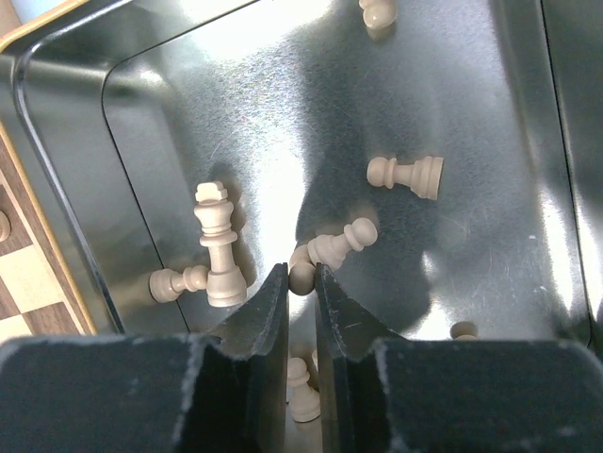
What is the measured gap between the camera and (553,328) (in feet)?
0.491

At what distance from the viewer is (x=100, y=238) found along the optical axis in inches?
5.82

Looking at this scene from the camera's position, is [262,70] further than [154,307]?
No

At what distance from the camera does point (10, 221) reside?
172 millimetres

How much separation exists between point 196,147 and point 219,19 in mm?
53

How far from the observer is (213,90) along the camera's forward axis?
0.155 metres

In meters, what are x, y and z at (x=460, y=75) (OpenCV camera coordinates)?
(0.057, -0.056, 0.134)

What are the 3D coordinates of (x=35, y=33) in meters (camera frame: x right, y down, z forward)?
(-0.083, -0.060, 0.113)

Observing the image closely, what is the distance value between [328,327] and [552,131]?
11.2cm

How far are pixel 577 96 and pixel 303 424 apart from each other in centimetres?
16.7

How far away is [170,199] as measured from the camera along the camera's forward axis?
172mm

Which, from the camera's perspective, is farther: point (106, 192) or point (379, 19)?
point (106, 192)

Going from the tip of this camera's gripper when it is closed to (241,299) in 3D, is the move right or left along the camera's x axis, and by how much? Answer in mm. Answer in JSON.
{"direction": "left", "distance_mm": 27}

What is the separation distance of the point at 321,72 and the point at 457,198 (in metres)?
0.073

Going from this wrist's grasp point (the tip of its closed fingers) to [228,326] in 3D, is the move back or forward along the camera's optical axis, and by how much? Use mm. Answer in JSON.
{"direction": "back", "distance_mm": 65}

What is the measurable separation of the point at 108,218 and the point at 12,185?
0.176 ft

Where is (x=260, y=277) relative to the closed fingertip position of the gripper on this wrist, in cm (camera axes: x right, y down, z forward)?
(-2.0, 0.6, 2.4)

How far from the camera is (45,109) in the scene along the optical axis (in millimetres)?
135

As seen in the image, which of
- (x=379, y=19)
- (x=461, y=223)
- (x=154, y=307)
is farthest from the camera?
(x=154, y=307)

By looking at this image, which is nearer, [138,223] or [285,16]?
[285,16]

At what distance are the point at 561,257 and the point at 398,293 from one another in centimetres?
6.4

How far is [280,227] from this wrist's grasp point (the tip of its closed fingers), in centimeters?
2.5

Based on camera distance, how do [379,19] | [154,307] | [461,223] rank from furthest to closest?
[154,307] > [461,223] > [379,19]

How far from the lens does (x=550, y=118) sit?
0.427ft

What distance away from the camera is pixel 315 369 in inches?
6.90

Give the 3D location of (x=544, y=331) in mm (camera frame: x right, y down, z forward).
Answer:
(99, 43, 151)

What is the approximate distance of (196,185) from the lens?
0.551 ft
